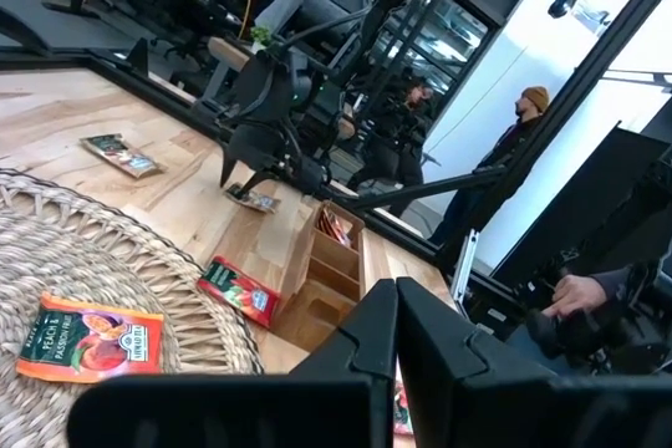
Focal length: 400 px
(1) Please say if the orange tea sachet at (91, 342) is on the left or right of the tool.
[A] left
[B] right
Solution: [A] left
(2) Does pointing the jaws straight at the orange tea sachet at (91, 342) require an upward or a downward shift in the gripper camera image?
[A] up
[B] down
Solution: [B] down
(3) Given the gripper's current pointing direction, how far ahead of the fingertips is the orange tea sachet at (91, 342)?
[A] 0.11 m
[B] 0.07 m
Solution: [A] 0.11 m
